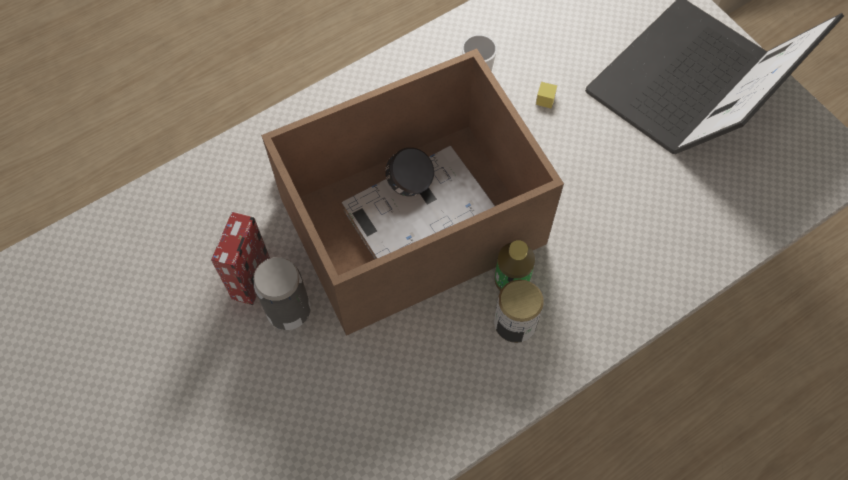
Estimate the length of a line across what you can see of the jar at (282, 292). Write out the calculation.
Real size ≈ 7.3 cm
Edges: (260, 300), (304, 286)
Size in pixels = sqrt((304 - 260)^2 + (300 - 286)^2) = 46 px
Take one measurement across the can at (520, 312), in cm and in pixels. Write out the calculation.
Real size ≈ 6.9 cm
Edges: (497, 304), (538, 318)
Size in pixels = sqrt((538 - 497)^2 + (318 - 304)^2) = 43 px
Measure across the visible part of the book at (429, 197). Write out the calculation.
Real size ≈ 23.7 cm
Edges: (359, 234), (472, 176)
Size in pixels = sqrt((472 - 359)^2 + (234 - 176)^2) = 127 px
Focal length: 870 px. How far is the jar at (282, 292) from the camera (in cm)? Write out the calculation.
Depth = focal length * real size / size in pixels = 870 * 7.3 / 46 = 138.1 cm
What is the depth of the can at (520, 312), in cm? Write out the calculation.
Depth = focal length * real size / size in pixels = 870 * 6.9 / 43 = 139.6 cm
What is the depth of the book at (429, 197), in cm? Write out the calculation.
Depth = focal length * real size / size in pixels = 870 * 23.7 / 127 = 162.4 cm
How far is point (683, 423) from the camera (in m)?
2.095
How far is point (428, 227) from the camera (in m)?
1.563
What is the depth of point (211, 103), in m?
2.513
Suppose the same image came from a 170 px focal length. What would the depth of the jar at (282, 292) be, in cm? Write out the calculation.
Depth = focal length * real size / size in pixels = 170 * 7.3 / 46 = 27.0 cm
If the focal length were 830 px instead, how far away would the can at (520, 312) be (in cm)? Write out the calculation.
Depth = focal length * real size / size in pixels = 830 * 6.9 / 43 = 133.2 cm
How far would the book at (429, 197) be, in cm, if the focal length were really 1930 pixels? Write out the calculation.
Depth = focal length * real size / size in pixels = 1930 * 23.7 / 127 = 360.2 cm
